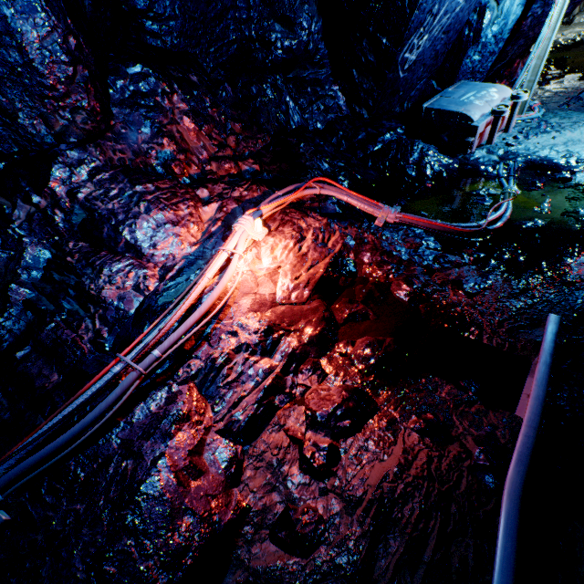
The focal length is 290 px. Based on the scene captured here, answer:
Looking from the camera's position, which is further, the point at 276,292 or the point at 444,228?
the point at 444,228

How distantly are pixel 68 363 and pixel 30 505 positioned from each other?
42.3 inches

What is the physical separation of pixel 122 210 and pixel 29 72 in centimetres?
134

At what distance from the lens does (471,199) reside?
4324 millimetres

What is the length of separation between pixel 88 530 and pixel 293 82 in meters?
5.84

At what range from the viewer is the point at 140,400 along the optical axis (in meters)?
2.30

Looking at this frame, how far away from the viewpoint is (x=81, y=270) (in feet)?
9.62

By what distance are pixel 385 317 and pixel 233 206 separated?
2.24m

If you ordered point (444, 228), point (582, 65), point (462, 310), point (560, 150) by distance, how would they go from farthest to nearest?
1. point (582, 65)
2. point (560, 150)
3. point (444, 228)
4. point (462, 310)

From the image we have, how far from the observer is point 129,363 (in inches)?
88.4

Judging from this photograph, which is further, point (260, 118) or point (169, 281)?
point (260, 118)

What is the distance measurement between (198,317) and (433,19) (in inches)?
234

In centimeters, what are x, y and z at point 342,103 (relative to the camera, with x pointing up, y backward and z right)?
(356, -552, 96)

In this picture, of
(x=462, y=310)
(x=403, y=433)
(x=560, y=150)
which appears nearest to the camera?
(x=403, y=433)

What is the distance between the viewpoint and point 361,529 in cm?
161

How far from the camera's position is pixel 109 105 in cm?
329

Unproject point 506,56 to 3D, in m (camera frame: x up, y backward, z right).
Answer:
(5.36, -6.63, 4.88)

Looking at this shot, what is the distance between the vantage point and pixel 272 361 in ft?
8.59

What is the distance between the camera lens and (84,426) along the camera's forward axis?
2.00m

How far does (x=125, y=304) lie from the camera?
286 centimetres

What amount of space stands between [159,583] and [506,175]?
5969 mm

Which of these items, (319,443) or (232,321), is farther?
(232,321)

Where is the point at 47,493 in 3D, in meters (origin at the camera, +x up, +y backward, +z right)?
(-1.26, -1.83, -1.53)
